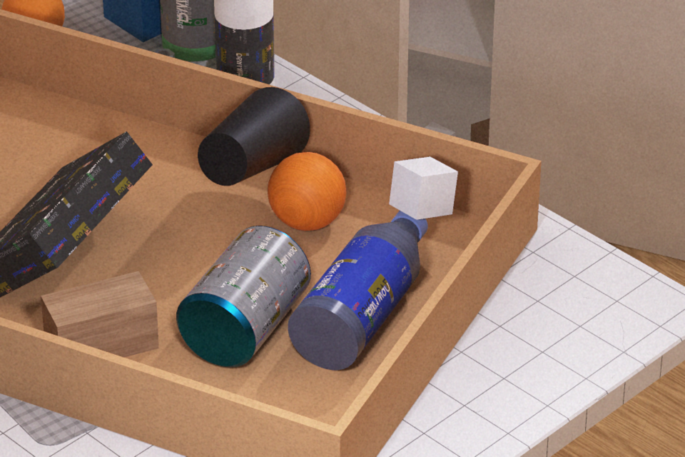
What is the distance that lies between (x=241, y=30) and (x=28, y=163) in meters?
0.23

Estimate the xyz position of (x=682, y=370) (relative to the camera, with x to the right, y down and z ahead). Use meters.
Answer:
(0.438, 0.183, 3.504)

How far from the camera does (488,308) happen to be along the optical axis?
2329mm

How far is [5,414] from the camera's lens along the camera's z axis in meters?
2.22

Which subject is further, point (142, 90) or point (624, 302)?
point (142, 90)

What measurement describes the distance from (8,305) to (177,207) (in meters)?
0.20

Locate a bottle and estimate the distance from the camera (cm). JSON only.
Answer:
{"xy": [357, 293], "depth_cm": 224.1}

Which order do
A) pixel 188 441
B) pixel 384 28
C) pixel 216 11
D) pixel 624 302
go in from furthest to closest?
pixel 384 28 > pixel 216 11 > pixel 624 302 > pixel 188 441

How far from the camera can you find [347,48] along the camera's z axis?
3556 mm

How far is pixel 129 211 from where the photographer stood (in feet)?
7.97

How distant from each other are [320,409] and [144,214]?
30.7cm

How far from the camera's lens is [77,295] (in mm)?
2254

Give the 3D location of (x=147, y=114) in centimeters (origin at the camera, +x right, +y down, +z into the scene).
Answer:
(-18.2, -10.6, 253.9)

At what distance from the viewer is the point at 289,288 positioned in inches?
89.24

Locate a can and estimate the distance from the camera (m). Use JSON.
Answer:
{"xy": [243, 296], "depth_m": 2.224}

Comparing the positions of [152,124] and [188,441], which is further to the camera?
[152,124]

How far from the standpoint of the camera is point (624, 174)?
143.22 inches

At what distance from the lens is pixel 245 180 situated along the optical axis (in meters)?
2.47

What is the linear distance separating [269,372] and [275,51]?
1528mm
